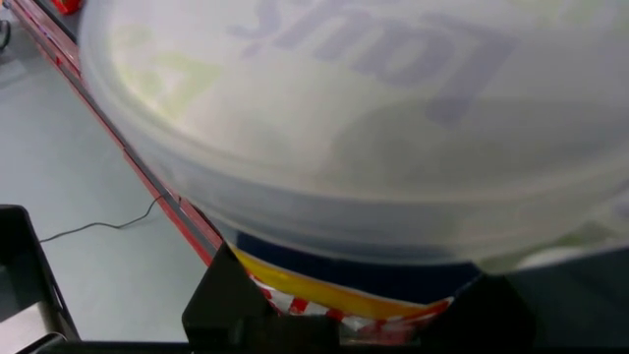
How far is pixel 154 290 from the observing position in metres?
1.18

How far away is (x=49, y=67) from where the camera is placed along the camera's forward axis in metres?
2.08

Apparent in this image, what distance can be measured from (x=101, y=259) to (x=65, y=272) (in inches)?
5.89

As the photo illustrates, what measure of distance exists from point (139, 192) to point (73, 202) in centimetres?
31.9

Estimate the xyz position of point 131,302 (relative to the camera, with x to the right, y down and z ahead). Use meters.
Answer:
(-0.657, 0.454, 1.170)

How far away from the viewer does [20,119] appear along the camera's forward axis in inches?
72.20

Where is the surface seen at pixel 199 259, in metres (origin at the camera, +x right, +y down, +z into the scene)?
(-0.422, 0.305, 1.207)

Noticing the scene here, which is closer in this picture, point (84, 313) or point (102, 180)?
point (84, 313)

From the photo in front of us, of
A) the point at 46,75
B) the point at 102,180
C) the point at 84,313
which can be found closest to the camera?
the point at 84,313

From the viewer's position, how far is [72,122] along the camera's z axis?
1.75 meters

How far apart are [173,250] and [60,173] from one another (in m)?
0.80

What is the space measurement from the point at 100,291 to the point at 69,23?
1.01 metres

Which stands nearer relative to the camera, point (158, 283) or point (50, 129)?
point (158, 283)

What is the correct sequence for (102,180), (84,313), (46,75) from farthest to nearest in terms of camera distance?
(46,75), (102,180), (84,313)

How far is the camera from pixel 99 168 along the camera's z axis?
1533 mm

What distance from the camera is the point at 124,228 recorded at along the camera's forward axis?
134.7cm

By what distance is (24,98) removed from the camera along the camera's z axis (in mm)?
1943

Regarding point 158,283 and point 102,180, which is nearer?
point 158,283

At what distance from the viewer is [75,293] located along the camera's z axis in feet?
4.01

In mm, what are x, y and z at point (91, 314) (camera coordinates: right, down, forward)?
(-799, 497, 1168)

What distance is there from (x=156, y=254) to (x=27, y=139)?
3.821ft

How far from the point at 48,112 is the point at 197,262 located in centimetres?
141.6

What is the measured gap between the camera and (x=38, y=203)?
4.834ft
